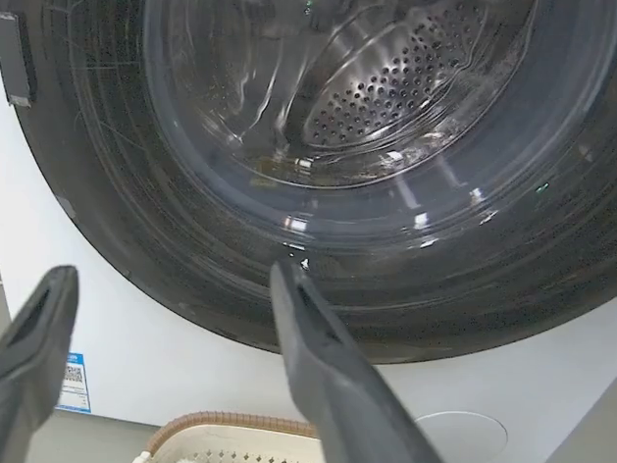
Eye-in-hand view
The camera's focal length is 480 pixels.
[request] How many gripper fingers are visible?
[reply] Two gripper fingers are visible.
[request] How far does the point at (547,55) lie from the point of view of this shot (centimetres)?
[reply] About 38 cm
[request] What depth does the camera see the washing machine door at (114,195) at (centimetres)?
[reply] About 35 cm
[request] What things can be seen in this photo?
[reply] A white washing machine with a round door, part of a cream basket with a brown rim, a blue and white sticker with a QR code, and two dark gripper fingers are in view.
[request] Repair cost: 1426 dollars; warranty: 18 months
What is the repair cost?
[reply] The repair cost is 1426 dollars.
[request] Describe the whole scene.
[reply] The camera looks closely at the front of a white washing machine, whose round, dark-rimmed door fills most of the view and shows a metal drum behind the glass. Two dark gripper fingers reach in from the bottom and left edges. Below the machine, part of a cream basket with a brown rim can be seen.
